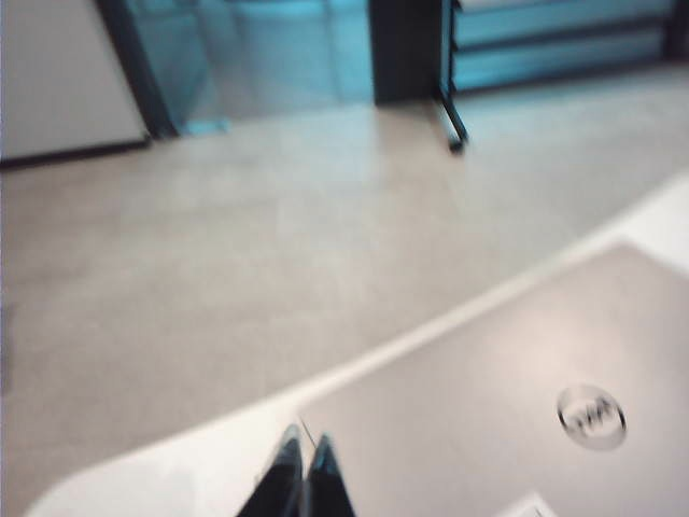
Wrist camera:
Are my fingertips within 16cm of the laptop? -> No
